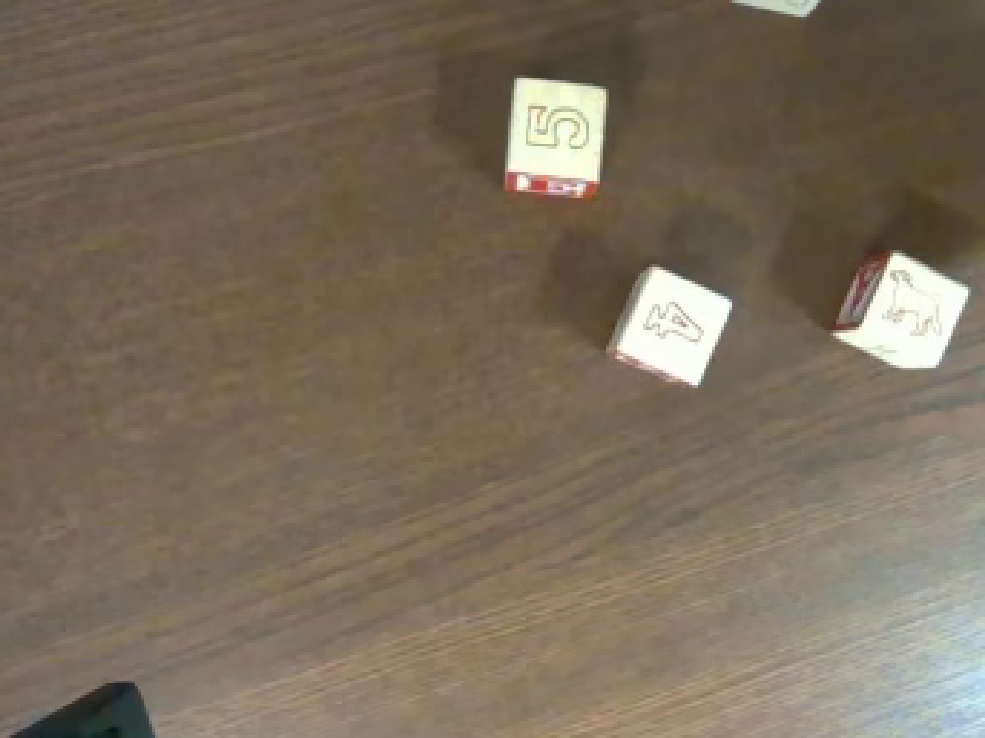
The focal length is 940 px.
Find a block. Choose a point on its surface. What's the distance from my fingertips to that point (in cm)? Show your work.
Where the fingertips would meet: pixel (610, 730), depth ≈ 9.5 cm
Block: pixel (664, 340), depth ≈ 30.3 cm
Forward = object depth - fingertip depth = 30.3 - 9.5 = 20.8 cm
Right of the fingertips ≈ 1.5 cm
Down from the fingertips ≈ -5.3 cm
Distance = sqrt(forward^2 + right^2 + down^2) = sqrt(20.8^2 + 1.5^2 + (-5.3)^2) = 21.5 cm
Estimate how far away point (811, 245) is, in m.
0.34
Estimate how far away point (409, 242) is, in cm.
32.2
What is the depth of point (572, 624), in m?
0.33
